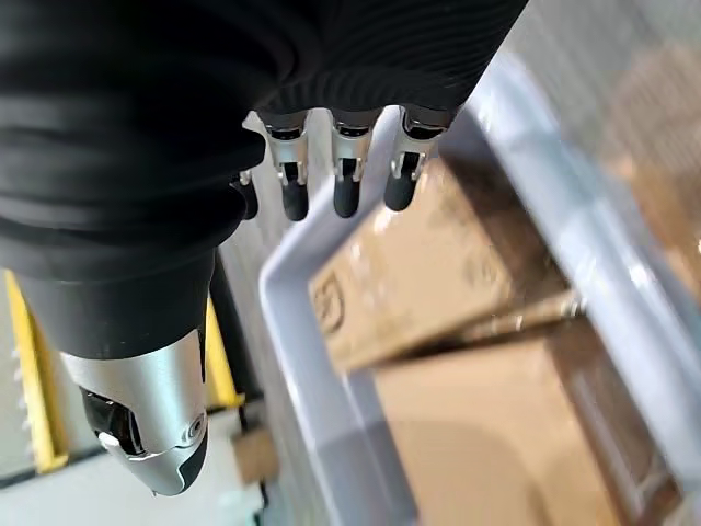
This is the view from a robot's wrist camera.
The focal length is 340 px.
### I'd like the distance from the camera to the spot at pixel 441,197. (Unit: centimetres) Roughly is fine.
25 centimetres

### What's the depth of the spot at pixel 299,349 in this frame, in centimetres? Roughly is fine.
46 centimetres

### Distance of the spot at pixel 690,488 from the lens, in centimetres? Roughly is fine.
16 centimetres

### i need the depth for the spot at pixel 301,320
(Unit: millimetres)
467 millimetres

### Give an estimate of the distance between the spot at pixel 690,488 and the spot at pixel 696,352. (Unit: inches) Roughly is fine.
3 inches

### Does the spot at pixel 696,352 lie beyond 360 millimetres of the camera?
Nope

